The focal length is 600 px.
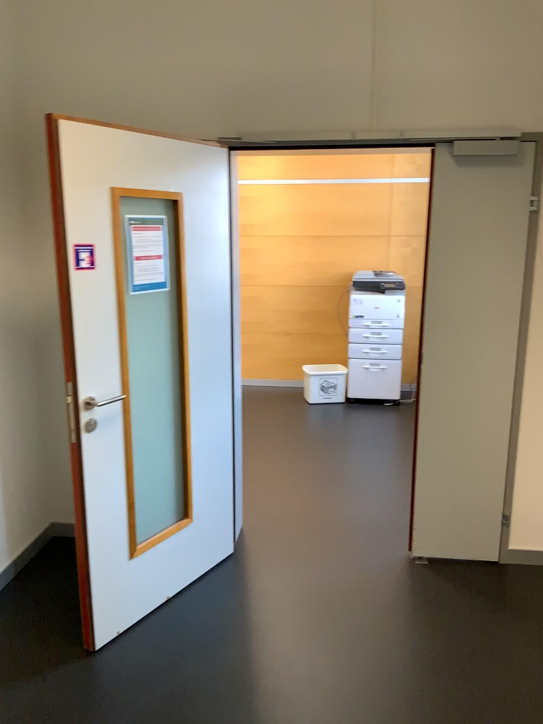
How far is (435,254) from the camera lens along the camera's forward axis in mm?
2758

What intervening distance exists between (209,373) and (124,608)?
1062mm

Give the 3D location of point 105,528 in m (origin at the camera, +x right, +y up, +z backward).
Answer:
(-0.65, -0.68, -2.35)

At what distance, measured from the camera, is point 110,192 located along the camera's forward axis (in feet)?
7.14

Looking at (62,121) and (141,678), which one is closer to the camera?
(62,121)

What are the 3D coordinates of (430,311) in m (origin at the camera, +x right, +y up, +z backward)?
(0.75, 0.20, -2.83)

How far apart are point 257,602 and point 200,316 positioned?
1.30 metres

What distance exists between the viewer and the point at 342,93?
2680 millimetres

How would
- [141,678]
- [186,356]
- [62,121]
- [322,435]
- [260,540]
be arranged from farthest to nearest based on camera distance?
[322,435] → [260,540] → [186,356] → [141,678] → [62,121]

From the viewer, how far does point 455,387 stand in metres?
2.88

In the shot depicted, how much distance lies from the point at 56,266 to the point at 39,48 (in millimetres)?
1360

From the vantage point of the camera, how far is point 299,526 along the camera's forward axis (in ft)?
11.1

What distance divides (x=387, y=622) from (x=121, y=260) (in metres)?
1.84

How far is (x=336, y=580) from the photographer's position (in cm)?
287

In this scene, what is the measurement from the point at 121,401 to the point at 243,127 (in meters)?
1.36

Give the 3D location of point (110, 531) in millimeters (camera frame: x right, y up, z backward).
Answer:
(-630, -699, -2377)

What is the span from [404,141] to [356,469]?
2.33 m

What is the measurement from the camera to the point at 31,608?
8.73ft

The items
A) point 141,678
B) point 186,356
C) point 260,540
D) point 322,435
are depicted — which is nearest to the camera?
point 141,678

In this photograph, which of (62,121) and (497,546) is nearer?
(62,121)

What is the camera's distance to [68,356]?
214 centimetres

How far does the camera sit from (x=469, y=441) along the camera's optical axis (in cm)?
292

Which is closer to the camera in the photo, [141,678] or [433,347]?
[141,678]
